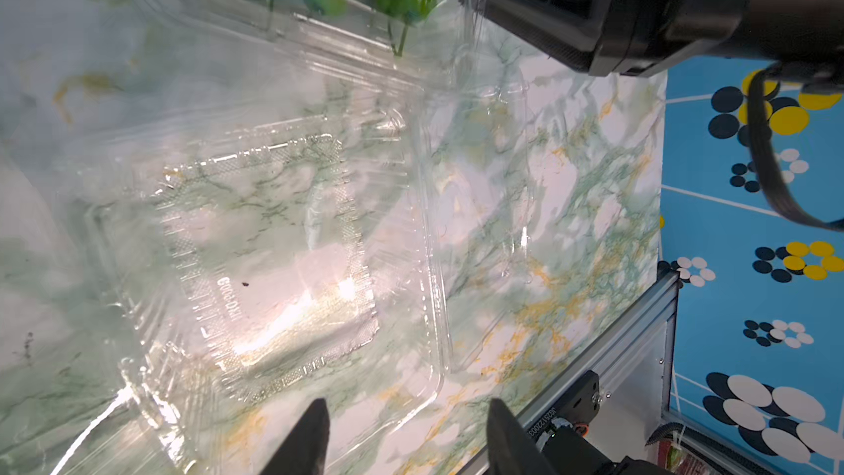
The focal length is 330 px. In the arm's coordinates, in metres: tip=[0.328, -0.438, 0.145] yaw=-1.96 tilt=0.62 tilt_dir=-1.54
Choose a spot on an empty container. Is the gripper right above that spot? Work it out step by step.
Empty container: at (269, 257)
Going straight down, the gripper lands at: (283, 280)
Error right in the picture ≈ -0.007 m
Error up in the picture ≈ 0.014 m
Picture right, in the arm's axes = (cos(yaw), sin(yaw)) = (cos(-1.96), sin(-1.96)) = (-0.379, -0.925)
Picture up, in the arm's axes = (-sin(yaw), cos(yaw)) = (0.925, -0.379)
Move = error right * picture right + error up * picture up = -0.007 * (-0.379, -0.925) + 0.014 * (0.925, -0.379) = (0.016, 0.001) m
Goal = tip + move = (0.328, -0.438) + (0.016, 0.001) = (0.344, -0.437) m
Distance to move = sqrt(0.016^2 + 0.001^2) = 0.016 m
Lined up (within 0.02 m)? 0.016 < 0.02, so yes
